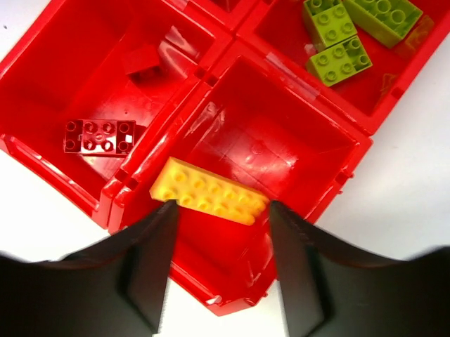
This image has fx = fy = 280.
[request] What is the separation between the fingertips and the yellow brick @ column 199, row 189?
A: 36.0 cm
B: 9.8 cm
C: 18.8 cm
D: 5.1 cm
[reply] D: 5.1 cm
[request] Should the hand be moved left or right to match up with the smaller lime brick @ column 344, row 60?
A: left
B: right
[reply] B: right
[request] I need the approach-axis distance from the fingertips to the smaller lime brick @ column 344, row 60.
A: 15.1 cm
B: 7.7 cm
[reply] A: 15.1 cm
